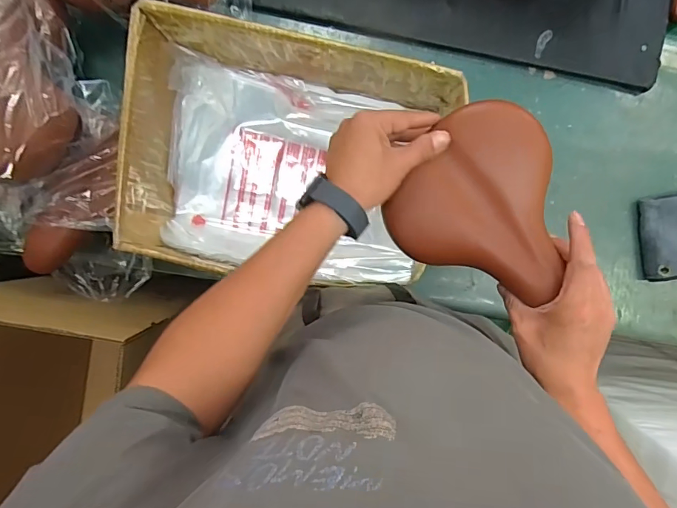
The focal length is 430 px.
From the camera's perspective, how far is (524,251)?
0.427m

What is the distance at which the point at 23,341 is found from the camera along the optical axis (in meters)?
0.799

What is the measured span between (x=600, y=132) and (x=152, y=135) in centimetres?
74.4

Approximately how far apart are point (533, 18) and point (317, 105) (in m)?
0.410

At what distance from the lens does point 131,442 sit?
0.949ft

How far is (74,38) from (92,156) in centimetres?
21.1

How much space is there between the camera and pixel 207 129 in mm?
690

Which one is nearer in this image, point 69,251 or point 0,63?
point 0,63

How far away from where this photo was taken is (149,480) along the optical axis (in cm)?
26.1

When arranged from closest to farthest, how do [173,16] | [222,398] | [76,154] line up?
[222,398] → [173,16] → [76,154]

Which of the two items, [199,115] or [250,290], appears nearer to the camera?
[250,290]

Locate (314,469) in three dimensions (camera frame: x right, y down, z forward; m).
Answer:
(-0.011, 0.108, 0.210)

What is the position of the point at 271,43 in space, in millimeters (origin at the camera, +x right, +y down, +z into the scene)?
(-81, -260, 561)

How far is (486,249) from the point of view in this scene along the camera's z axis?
442mm

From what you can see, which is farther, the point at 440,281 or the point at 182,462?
the point at 440,281

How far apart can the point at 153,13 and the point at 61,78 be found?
166mm

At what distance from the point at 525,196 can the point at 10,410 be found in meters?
0.922

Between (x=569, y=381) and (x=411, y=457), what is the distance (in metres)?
0.238

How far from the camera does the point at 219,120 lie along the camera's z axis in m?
0.693

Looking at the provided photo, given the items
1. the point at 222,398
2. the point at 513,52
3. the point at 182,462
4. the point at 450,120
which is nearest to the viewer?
the point at 182,462

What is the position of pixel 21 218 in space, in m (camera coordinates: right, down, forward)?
(-0.448, -0.048, 0.656)

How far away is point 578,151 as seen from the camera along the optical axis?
76.3 cm

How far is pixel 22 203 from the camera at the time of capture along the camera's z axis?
651mm
